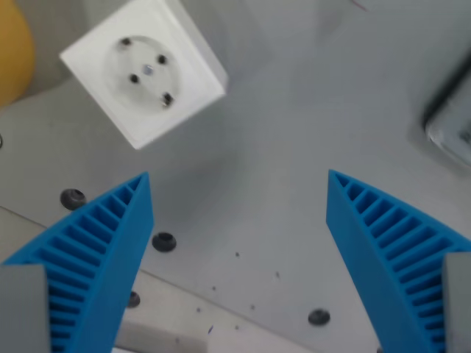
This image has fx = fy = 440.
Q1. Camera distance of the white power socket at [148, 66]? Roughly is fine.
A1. The white power socket at [148, 66] sits about 242 millimetres away.

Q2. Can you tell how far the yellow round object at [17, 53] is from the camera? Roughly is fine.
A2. The depth is 248 millimetres.

